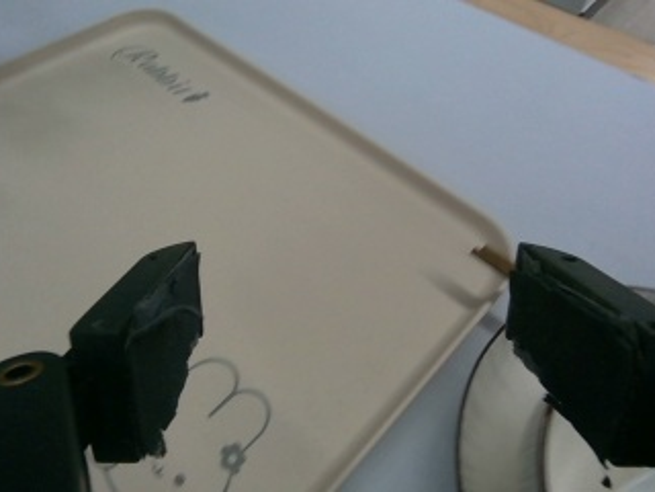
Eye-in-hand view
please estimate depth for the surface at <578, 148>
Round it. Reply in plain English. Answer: Approximately 0.32 metres.
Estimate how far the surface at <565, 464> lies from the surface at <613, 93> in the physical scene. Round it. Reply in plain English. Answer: 0.30 metres
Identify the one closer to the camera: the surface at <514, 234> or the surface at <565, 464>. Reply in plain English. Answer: The closer one is the surface at <565, 464>.
